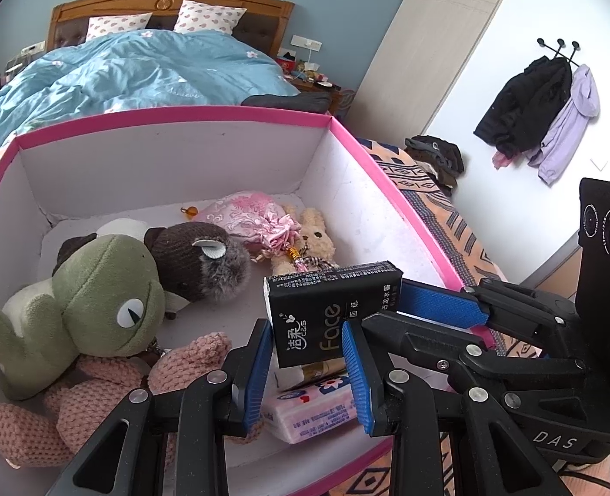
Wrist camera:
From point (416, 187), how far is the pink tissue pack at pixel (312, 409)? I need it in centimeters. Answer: 43.2 centimeters
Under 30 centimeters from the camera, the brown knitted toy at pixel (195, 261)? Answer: yes
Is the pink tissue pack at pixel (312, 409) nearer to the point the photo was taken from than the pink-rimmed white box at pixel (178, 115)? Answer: yes
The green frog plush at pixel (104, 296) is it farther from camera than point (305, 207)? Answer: no
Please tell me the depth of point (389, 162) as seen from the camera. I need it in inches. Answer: 19.0 inches
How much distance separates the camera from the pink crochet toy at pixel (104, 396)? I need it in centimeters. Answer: 9.1 centimeters
